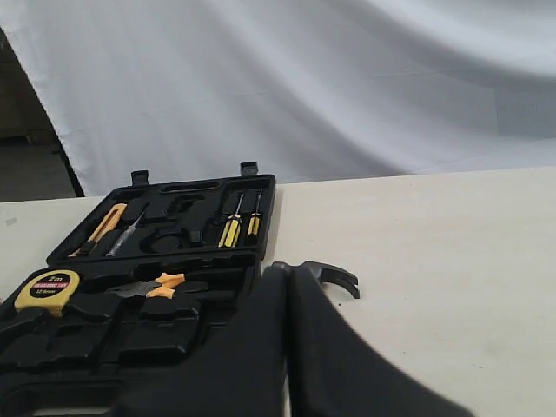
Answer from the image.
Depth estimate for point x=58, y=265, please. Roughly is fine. The camera is 52 centimetres from point x=58, y=265.
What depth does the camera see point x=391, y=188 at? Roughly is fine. Approximately 65 centimetres.
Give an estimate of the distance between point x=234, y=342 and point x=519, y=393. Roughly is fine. The distance is about 33 centimetres.
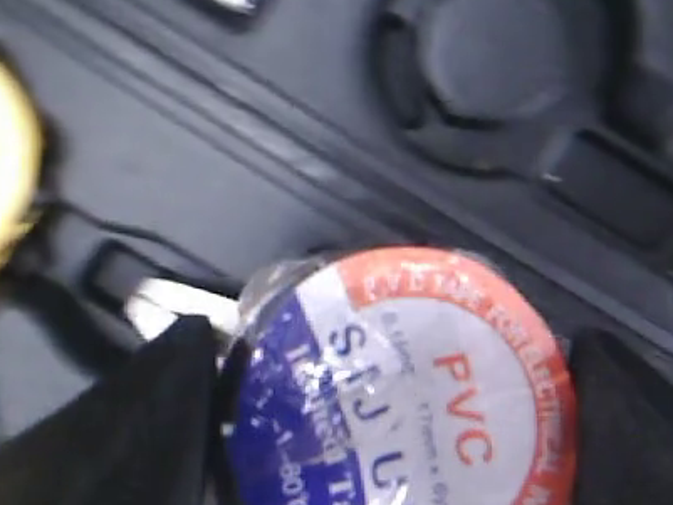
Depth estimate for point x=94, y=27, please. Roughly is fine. The camera is 18 centimetres from point x=94, y=27.
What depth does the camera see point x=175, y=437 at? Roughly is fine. Approximately 10 centimetres.
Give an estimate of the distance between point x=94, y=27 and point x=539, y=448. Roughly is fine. The distance is about 13 centimetres.
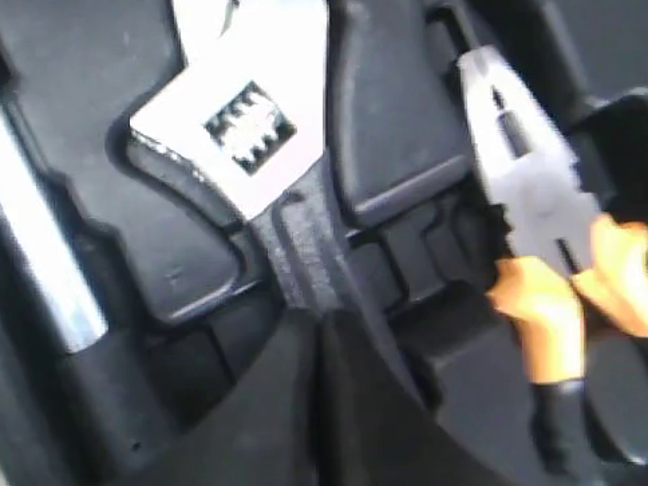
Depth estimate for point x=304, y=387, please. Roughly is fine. The camera is 9 centimetres from point x=304, y=387.
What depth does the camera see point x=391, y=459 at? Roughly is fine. Approximately 7 centimetres.
